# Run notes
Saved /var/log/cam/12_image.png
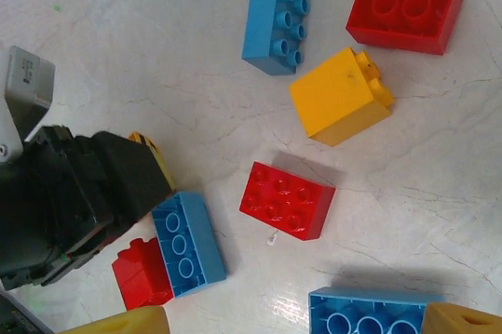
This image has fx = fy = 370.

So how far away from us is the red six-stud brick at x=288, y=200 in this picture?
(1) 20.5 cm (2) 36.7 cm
(1)
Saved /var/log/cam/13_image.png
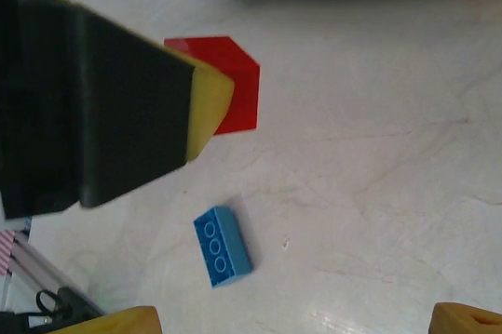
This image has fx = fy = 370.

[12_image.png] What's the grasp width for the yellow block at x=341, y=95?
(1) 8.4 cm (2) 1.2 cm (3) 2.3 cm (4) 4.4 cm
(4)
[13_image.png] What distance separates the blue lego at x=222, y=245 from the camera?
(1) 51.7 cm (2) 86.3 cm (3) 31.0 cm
(3)
